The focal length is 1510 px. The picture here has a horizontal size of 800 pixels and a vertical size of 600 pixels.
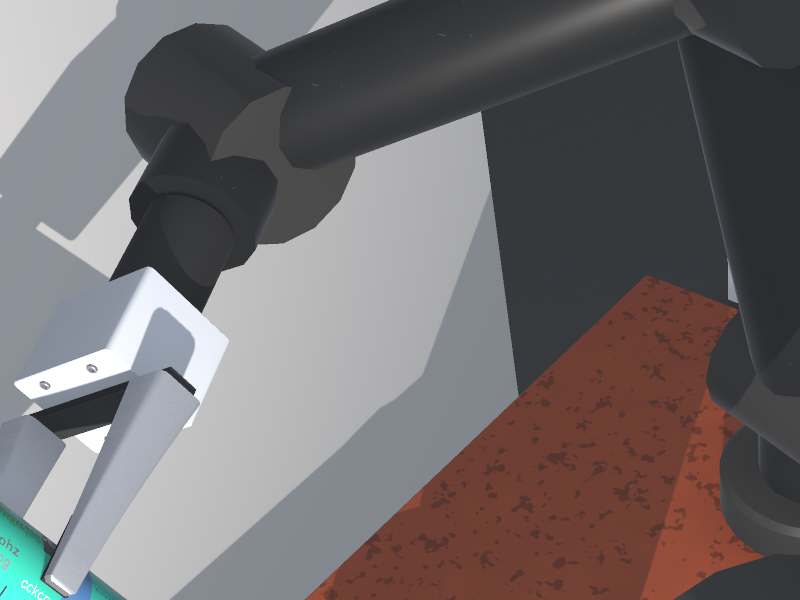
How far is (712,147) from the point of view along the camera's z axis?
29.40 inches

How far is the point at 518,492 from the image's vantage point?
3.315ft

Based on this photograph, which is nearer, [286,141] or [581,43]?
[581,43]

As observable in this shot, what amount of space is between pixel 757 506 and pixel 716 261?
4.728ft

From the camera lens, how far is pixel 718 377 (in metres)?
0.908

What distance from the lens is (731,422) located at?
1032 mm

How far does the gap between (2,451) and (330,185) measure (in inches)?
8.62

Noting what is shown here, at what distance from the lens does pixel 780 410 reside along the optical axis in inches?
34.28

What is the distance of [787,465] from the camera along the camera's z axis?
0.909 metres

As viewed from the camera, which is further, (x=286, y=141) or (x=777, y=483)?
(x=777, y=483)

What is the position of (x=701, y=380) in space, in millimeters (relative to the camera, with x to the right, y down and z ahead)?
(213, 57, 1068)

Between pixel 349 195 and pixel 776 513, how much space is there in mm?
394

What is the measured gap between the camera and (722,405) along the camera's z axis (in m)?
0.923

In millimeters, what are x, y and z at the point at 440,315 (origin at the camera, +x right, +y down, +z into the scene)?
(34, 13, 1264)

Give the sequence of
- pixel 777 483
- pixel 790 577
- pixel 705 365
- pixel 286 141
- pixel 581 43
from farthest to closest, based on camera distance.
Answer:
pixel 705 365, pixel 777 483, pixel 286 141, pixel 581 43, pixel 790 577

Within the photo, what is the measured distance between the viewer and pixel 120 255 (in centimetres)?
96.8

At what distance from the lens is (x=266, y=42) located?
39.46 inches

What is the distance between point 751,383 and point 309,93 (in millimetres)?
325

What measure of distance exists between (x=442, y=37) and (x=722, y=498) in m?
0.395

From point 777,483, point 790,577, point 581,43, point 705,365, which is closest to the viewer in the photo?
point 790,577

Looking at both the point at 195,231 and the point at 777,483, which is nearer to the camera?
the point at 195,231

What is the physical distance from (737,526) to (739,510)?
0.017 m

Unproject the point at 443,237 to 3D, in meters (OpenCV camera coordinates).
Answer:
(0.035, -0.051, 1.229)
